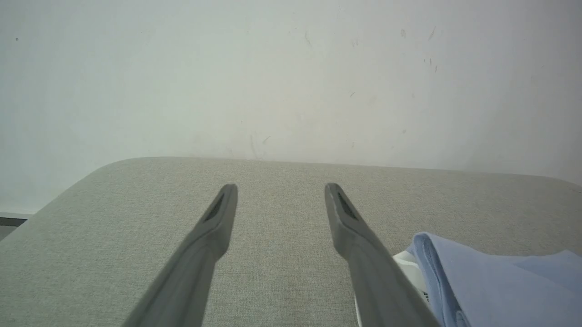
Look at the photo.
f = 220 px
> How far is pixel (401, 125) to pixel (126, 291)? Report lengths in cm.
61.1
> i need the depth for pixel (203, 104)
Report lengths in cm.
54.7
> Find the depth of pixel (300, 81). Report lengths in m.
0.522
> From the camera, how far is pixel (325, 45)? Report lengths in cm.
48.5
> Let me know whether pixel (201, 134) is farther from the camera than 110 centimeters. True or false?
false
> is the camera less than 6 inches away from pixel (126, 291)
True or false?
false
